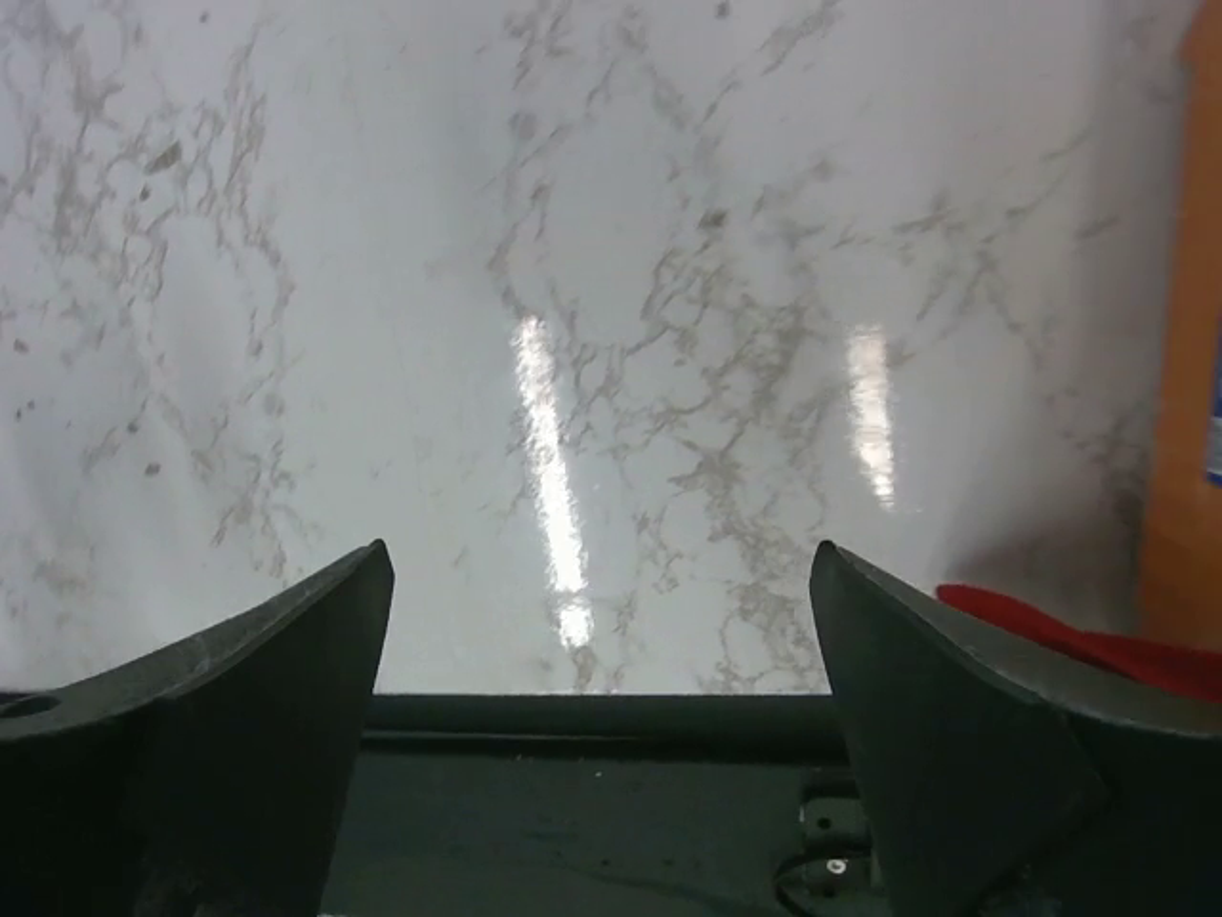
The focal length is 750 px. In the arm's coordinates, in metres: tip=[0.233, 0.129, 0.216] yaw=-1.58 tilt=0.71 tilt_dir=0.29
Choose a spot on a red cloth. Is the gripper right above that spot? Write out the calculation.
Red cloth: at (1190, 673)
Where the gripper would land: (709, 421)
Error right in the image: about 0.148 m
Error up in the image: about -0.051 m
Image right, in the arm's axes = (cos(yaw), sin(yaw)) = (cos(-1.58), sin(-1.58)) = (-0.009, -1.000)
Image up, in the arm's axes = (-sin(yaw), cos(yaw)) = (1.000, -0.009)
Move = error right * image right + error up * image up = 0.148 * (-0.009, -1.000) + (-0.051) * (1.000, -0.009) = (-0.052, -0.148) m
Target = tip + move = (0.233, 0.129) + (-0.052, -0.148) = (0.181, -0.019) m
Length of the move = sqrt((-0.052)^2 + (-0.148)^2) = 0.157 m
Lined up (within 0.02 m)? 0.157 >= 0.02, so no
